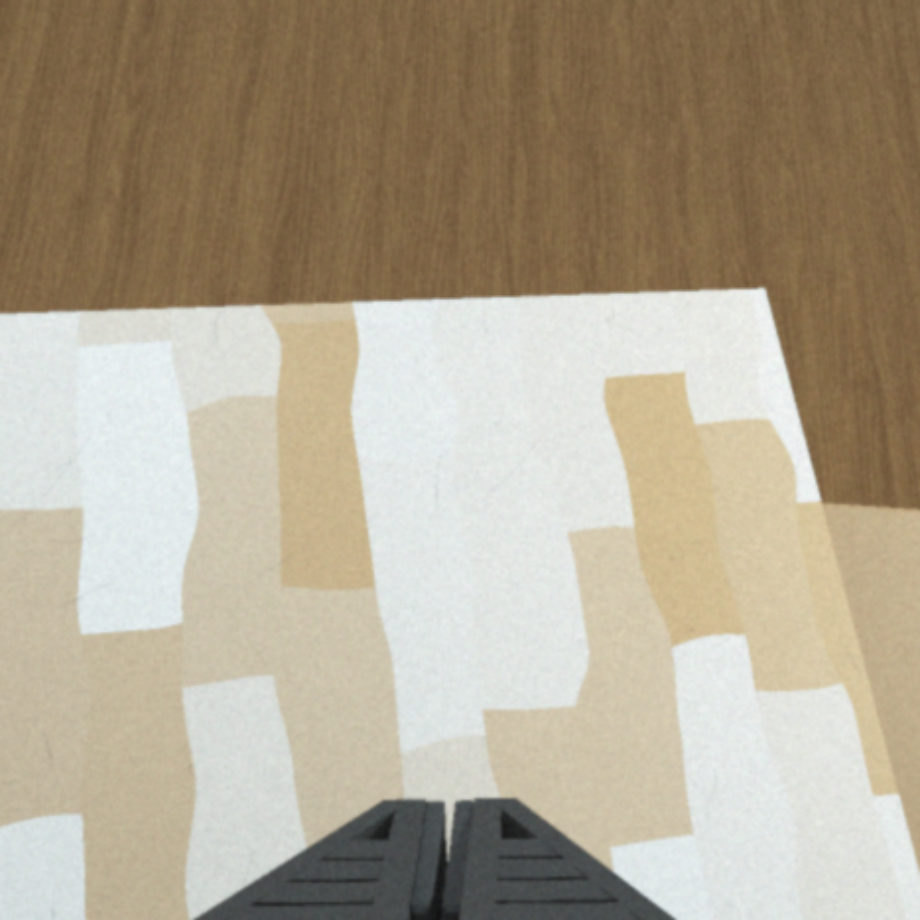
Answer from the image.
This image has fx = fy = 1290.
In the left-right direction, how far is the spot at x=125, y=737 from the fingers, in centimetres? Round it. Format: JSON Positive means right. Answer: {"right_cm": -8}
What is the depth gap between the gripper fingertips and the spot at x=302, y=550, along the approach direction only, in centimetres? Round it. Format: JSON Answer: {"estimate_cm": 18}
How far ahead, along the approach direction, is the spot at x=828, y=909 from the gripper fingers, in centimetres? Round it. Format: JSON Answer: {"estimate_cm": 14}
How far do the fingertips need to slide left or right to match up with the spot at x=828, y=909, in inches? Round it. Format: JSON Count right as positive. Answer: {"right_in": 3}
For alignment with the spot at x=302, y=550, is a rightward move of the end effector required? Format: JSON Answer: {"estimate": false}
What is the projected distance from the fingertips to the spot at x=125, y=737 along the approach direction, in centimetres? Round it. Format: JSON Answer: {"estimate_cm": 14}
